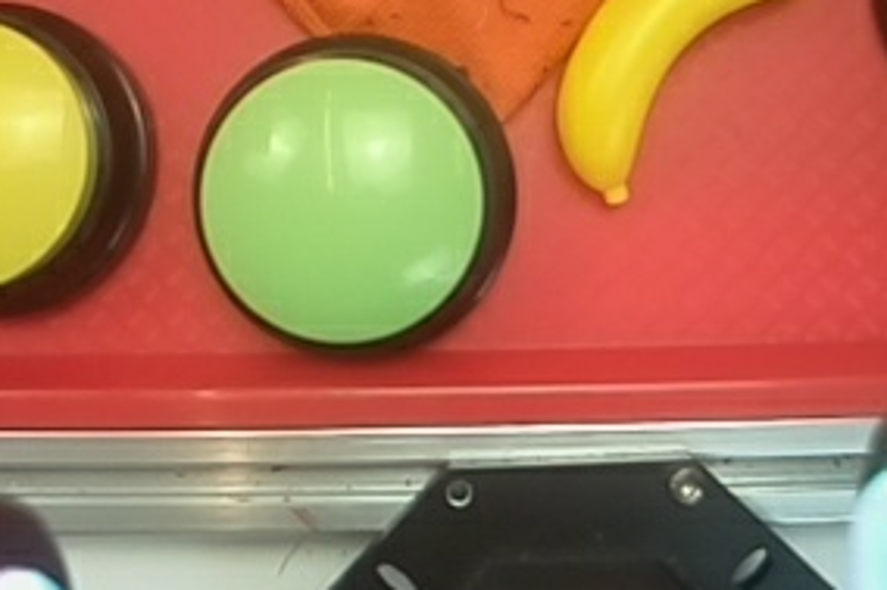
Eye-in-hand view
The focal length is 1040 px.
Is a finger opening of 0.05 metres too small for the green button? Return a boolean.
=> True
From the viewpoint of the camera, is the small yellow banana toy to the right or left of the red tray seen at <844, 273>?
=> Left.
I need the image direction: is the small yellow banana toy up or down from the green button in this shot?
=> Up.
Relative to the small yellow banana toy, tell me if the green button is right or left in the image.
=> Left.
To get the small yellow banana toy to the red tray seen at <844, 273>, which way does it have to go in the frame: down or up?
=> Down.
